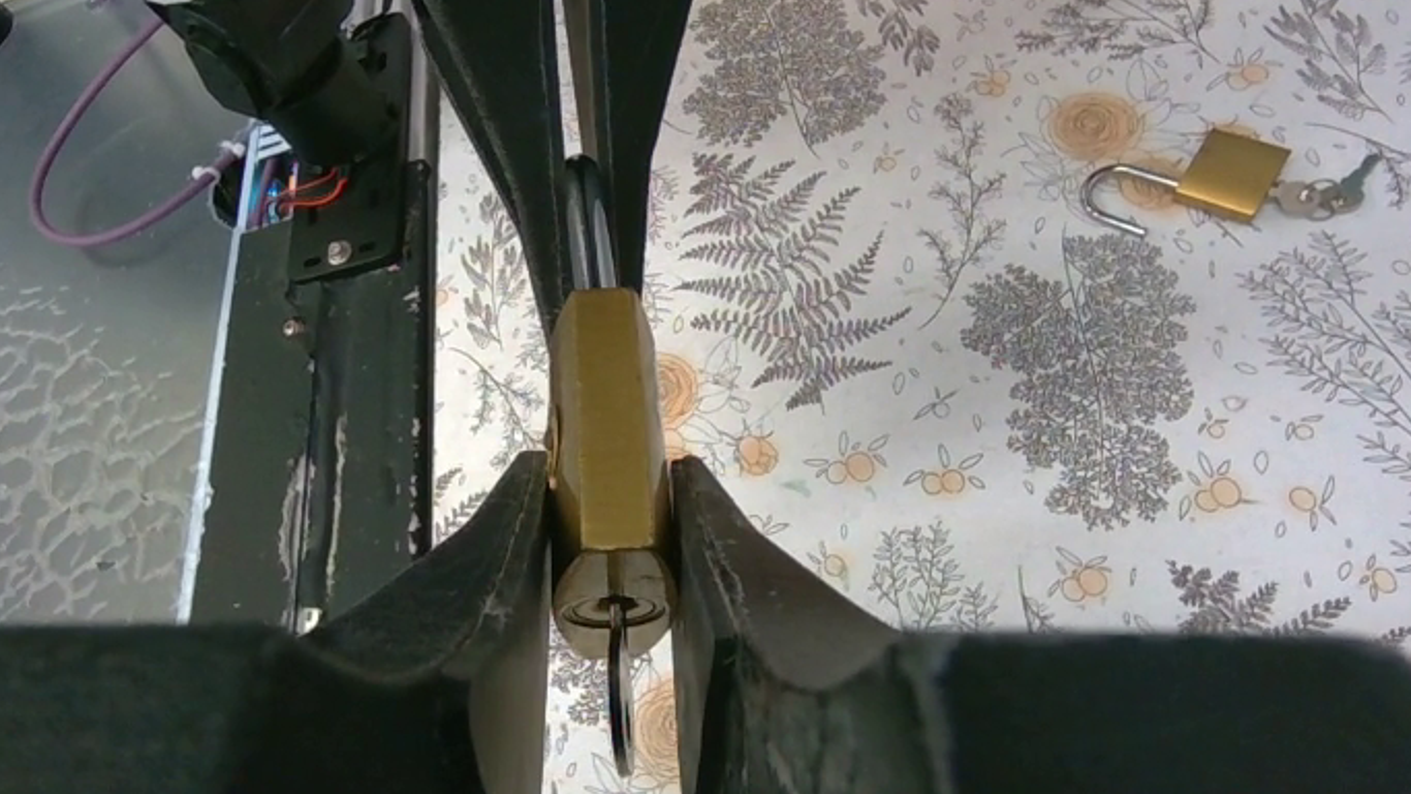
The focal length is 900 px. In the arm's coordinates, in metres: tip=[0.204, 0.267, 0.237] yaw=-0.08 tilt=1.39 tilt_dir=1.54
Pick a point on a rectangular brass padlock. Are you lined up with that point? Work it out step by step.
Rectangular brass padlock: at (604, 404)
Going straight down, the gripper lands at: (615, 473)
Error right in the picture ≈ 0.008 m
Error up in the picture ≈ -0.003 m
Picture right, in the arm's axes = (cos(yaw), sin(yaw)) = (cos(-0.08), sin(-0.08)) = (0.997, -0.080)
Picture up, in the arm's axes = (-sin(yaw), cos(yaw)) = (0.080, 0.997)
Move = error right * picture right + error up * picture up = 0.008 * (0.997, -0.080) + (-0.003) * (0.080, 0.997) = (0.008, -0.004) m
Goal = tip + move = (0.204, 0.267) + (0.008, -0.004) = (0.212, 0.263) m
Distance to move = sqrt(0.008^2 + (-0.004)^2) = 0.009 m
Lined up (within 0.02 m)? 0.009 < 0.02, so yes
